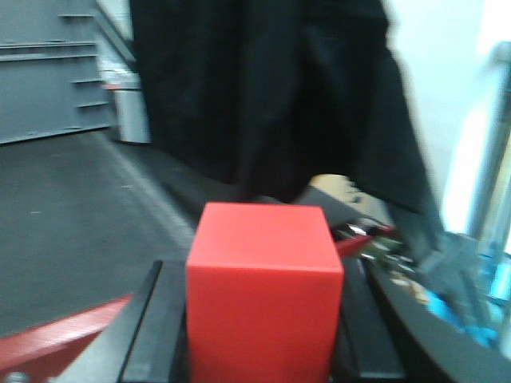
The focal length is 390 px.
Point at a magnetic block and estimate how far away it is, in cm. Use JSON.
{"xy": [265, 274], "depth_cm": 7.6}
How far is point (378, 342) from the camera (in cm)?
7.6
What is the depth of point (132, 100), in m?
0.949
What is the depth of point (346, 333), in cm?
7.7
